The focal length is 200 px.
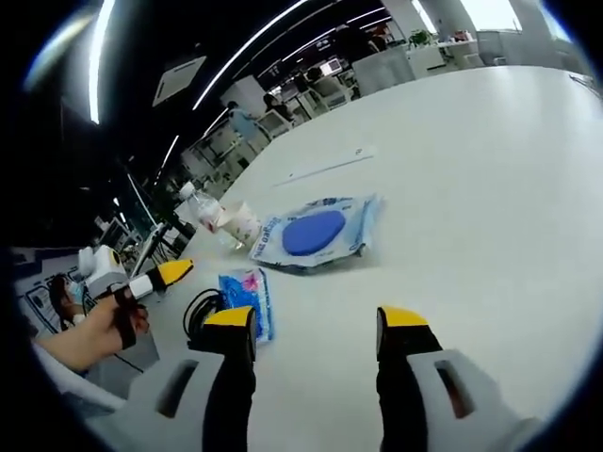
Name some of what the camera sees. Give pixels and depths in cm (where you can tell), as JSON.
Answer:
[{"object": "table", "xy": [490, 188]}, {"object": "cable", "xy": [201, 308]}, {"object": "floral packet", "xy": [248, 293], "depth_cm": 27.8}, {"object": "pad packet", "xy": [315, 234], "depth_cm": 27.8}]

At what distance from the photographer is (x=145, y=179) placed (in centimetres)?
401.1

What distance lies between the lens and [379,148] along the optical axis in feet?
1.210

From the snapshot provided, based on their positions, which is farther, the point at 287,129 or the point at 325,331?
the point at 287,129

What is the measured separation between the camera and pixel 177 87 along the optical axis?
7.441 ft

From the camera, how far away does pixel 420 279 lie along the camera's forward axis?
162 millimetres

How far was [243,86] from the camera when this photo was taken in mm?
4731

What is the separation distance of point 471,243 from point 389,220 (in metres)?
0.107

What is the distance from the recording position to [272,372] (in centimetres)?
17.1

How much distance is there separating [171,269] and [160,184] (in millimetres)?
5855

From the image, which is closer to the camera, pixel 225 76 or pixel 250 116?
pixel 250 116

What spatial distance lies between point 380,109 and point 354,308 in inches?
23.14

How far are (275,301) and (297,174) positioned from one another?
0.345 meters

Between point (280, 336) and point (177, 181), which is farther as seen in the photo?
point (177, 181)

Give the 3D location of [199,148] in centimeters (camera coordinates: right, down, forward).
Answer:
(-314.6, -202.9, 470.1)

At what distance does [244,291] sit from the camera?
28.3 centimetres

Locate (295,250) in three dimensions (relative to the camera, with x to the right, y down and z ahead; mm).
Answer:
(-22, 42, 275)

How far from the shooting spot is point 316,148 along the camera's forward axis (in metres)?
0.578
